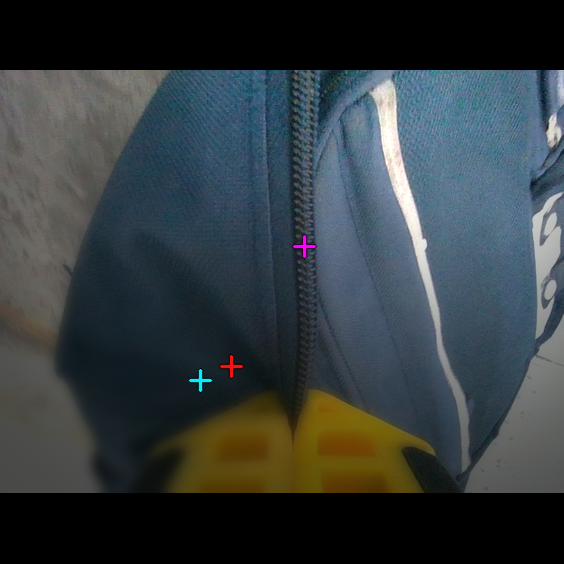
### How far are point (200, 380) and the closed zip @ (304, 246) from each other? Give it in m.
0.049

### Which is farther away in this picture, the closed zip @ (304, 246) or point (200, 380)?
point (200, 380)

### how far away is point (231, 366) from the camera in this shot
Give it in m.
0.092

